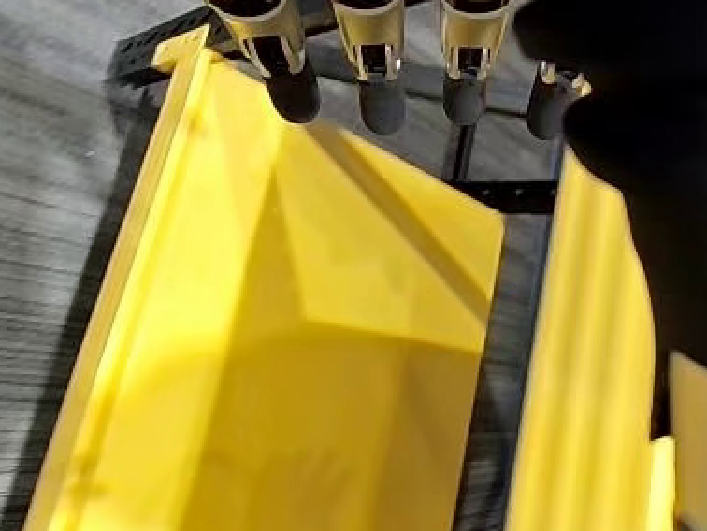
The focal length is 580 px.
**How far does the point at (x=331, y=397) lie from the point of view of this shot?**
around 49.9 cm

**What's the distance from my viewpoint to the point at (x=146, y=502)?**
around 38.5 cm

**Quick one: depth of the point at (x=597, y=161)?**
around 5.8 cm

